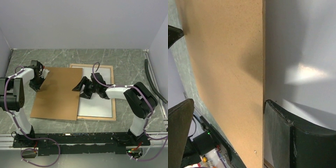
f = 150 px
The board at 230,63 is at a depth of 190 mm.
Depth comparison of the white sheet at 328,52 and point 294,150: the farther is the white sheet at 328,52.
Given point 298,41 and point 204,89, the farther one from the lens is point 204,89.
